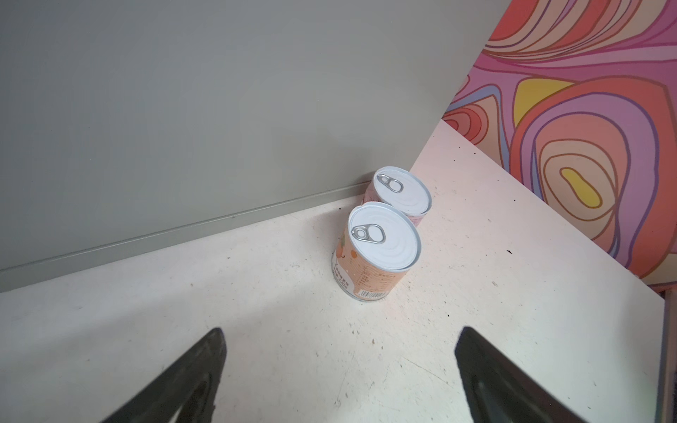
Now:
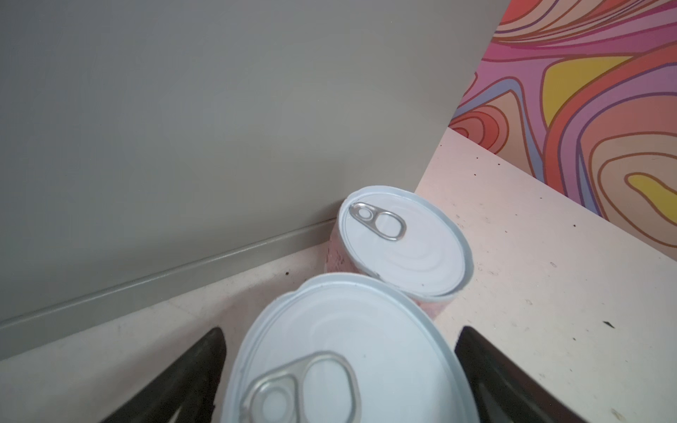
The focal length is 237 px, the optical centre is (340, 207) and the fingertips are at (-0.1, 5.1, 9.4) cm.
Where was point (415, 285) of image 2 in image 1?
[405, 210]
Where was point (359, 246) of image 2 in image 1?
[382, 193]
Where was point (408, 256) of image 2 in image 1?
[403, 199]
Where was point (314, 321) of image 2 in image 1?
[368, 216]
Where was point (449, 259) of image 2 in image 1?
[422, 201]
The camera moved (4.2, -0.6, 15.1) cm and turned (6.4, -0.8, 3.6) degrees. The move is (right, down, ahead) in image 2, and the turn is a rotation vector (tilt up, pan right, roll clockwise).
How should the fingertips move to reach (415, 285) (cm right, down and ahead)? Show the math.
In image 1: (405, 210)
Lens distortion: small
Without the rotation = (405, 210) rotated by (-6.4, 0.8, -3.6) degrees = (410, 232)
Parallax in y = 232 - 285 = -53 px
Pixels from centre = 232 - 207 = 25 px
Depth = (focal length × move down - pixels from centre × move ahead) / parallax = (237 × (-0.6) - 25 × 15.1) / (-53) = (-142.2 - 377.5) / (-53) = -519.7 / (-53) = 9.8 cm
Right of the camera ≈ 3.1 cm
Down from the camera ≈ 3.0 cm
Offset = (right, down, depth) - fingertips = (3.1, 3.0, 9.8) - (-0.1, 5.1, 9.4) = (3.2, -2.1, 0.4) cm
Would the fingertips close on that exact spot? maybe
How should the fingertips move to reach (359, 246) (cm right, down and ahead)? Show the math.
In image 1: (382, 193)
Lens distortion: small, but non-square pixels can throw off triangulation
Estimated depth ≈ 11.6 cm
Right of the camera = (x - centre x) × depth / focal length = (359 - 340) × 11.6 / 237 = 0.9 cm
Down from the camera = (y - centre y) × depth / focal length = (246 - 207) × 11.6 / 237 = 1.9 cm
Offset = (right, down, depth) - fingertips = (0.9, 1.9, 11.6) - (-0.1, 5.1, 9.4) = (1.0, -3.2, 2.2) cm
Would the fingertips close on that exact spot? no
